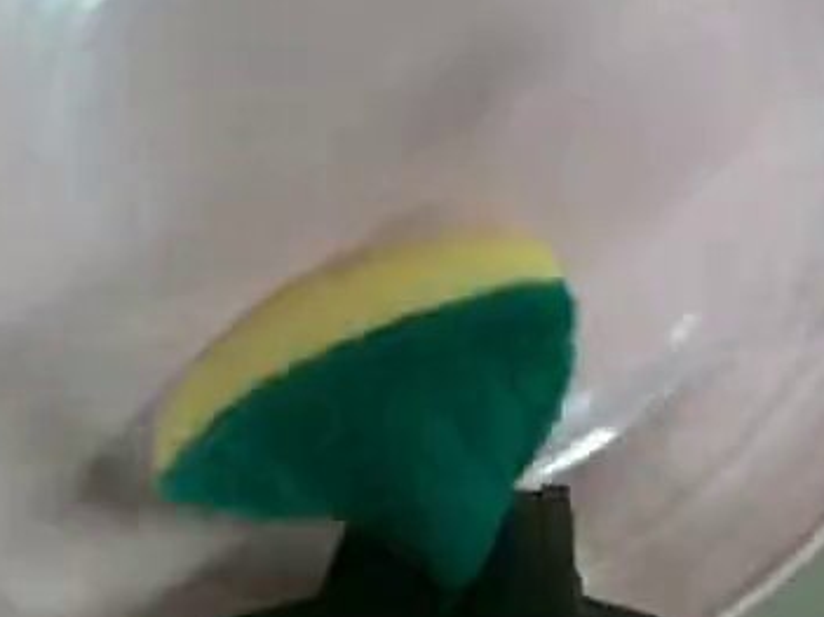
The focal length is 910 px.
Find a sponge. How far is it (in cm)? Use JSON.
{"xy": [379, 416], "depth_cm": 13.7}
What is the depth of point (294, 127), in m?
0.139
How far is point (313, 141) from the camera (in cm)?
14.1
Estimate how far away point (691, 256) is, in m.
0.167
